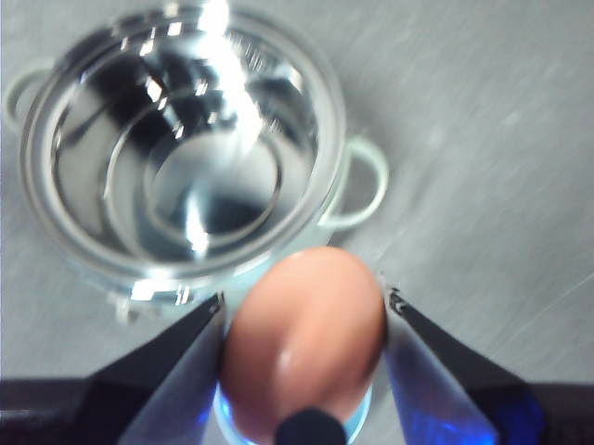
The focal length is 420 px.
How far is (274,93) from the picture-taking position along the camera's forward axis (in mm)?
370

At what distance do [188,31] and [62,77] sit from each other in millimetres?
103

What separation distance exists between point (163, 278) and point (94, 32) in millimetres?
206

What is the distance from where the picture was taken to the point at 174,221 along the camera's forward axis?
397 mm

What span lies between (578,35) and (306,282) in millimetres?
539

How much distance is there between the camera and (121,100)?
35.9 cm

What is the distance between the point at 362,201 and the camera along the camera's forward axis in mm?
429

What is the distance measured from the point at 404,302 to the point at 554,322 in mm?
335

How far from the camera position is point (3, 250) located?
1.381 feet

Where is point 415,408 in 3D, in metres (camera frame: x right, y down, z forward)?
(0.027, 0.046, 0.104)

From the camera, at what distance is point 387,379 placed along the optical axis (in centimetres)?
37.3

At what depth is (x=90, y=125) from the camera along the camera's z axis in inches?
13.55

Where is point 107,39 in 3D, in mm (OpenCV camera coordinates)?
(-154, -142, 327)

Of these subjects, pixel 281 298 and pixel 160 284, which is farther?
pixel 160 284

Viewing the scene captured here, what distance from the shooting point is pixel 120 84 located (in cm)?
35.1

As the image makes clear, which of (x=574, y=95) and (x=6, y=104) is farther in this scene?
(x=574, y=95)

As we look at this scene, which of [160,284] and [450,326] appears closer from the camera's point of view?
[160,284]

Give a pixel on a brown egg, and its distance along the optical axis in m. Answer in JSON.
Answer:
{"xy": [302, 349], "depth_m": 0.102}
